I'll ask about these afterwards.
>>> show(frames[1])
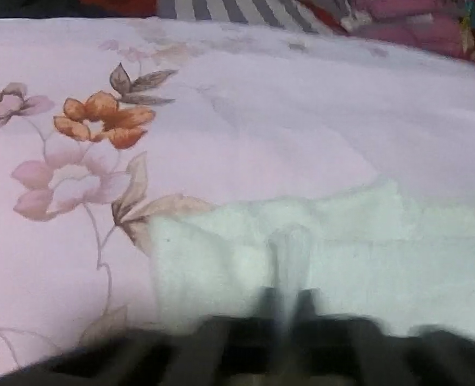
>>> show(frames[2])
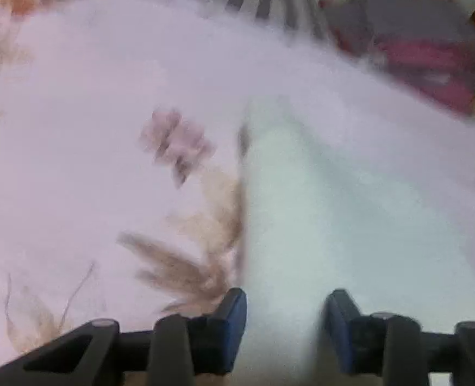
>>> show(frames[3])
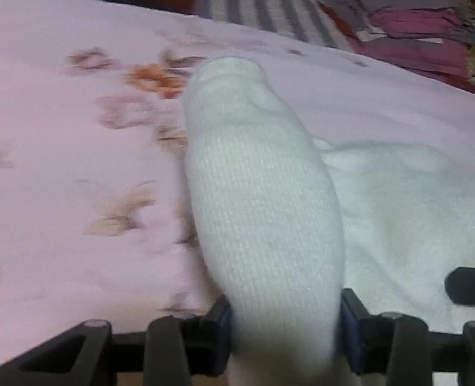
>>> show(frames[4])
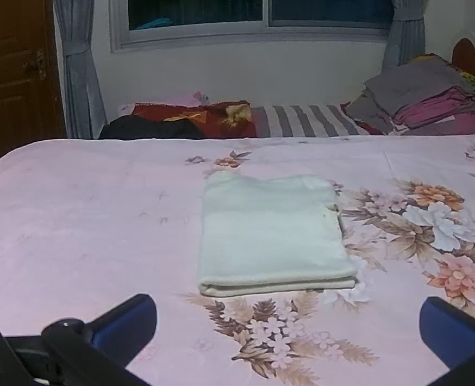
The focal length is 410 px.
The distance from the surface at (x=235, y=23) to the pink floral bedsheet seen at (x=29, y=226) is 189 cm.
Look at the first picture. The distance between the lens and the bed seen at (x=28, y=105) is 22 cm.
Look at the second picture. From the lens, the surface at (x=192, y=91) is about 31 cm away.
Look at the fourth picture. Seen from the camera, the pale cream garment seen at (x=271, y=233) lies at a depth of 47 cm.
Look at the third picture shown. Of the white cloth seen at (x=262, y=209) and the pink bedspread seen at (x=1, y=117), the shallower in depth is the white cloth.
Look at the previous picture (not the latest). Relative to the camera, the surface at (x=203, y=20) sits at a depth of 48 cm.
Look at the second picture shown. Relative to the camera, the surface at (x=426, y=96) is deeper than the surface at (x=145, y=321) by 101 cm.
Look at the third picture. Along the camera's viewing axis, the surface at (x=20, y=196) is 24 cm out.
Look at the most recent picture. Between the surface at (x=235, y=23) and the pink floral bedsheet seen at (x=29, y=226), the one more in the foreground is the pink floral bedsheet seen at (x=29, y=226).
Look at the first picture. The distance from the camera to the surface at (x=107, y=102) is 23 cm.
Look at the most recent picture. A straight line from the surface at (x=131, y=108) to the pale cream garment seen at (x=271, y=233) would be 182 cm long.
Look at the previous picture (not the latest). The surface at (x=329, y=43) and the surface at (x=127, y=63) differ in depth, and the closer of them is the surface at (x=127, y=63).
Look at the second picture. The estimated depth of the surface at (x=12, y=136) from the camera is 21 cm.
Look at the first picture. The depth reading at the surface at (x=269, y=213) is 20 cm.
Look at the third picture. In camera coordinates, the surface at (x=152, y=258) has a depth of 24 cm.
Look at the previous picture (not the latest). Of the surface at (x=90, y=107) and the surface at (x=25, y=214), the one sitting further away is the surface at (x=90, y=107).
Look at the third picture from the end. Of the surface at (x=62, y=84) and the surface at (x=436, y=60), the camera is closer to the surface at (x=62, y=84).
